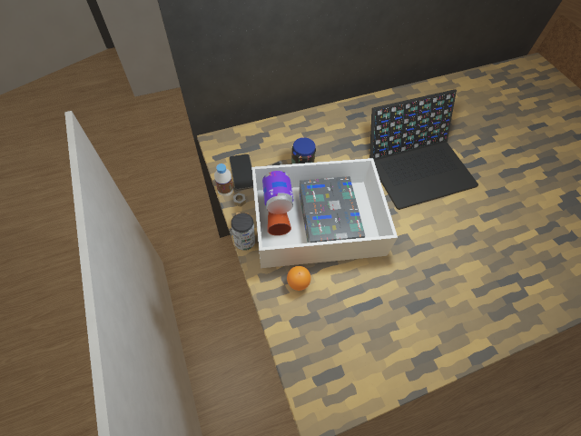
For the laptop at column 417, row 150 versus the bottle at column 223, row 181, the deeper object is the laptop.
The jar at column 303, row 151 is at a depth of 1.24 m.
In this image, the depth of the spot at column 320, row 168 is roughly 1.23 m.
